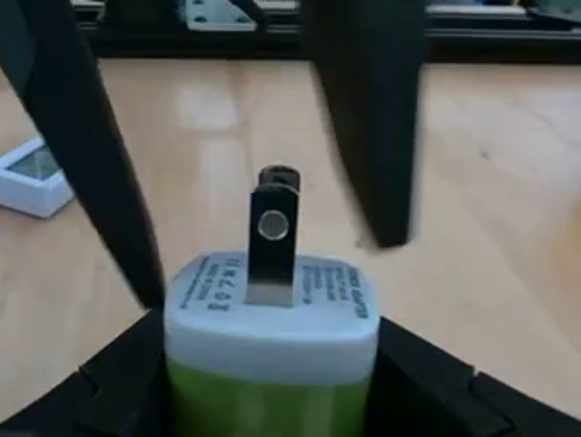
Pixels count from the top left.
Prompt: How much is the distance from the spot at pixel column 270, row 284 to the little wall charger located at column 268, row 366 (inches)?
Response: Approximately 0.5 inches.

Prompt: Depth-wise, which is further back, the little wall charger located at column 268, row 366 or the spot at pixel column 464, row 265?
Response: The spot at pixel column 464, row 265.

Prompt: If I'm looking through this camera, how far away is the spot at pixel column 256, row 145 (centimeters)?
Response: Approximately 29.2 centimeters.

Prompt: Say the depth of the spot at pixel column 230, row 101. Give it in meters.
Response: Approximately 0.338 meters.

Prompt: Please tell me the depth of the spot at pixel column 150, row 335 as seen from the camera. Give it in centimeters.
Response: Approximately 8.5 centimeters.

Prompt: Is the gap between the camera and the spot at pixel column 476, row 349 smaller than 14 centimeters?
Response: No.

